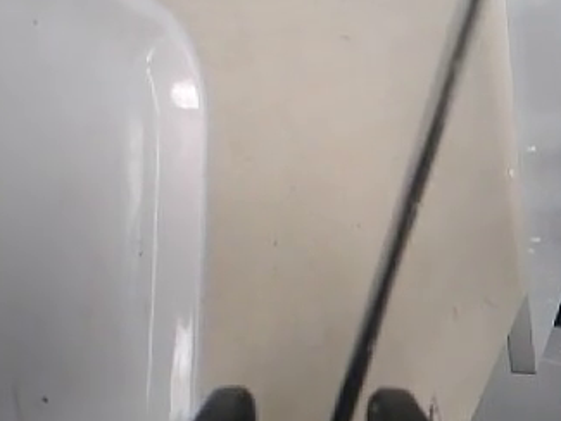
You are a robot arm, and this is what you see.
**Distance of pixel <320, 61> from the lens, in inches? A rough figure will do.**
I'd estimate 16 in.

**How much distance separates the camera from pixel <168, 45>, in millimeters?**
Its depth is about 267 mm.

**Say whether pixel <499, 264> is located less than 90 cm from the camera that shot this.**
Yes.

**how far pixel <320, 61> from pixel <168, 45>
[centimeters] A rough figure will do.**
Best guess: 14 cm.

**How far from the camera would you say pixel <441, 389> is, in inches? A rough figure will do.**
Pixel <441, 389> sits about 22 in away.

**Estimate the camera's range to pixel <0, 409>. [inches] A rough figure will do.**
The depth is 8 in.

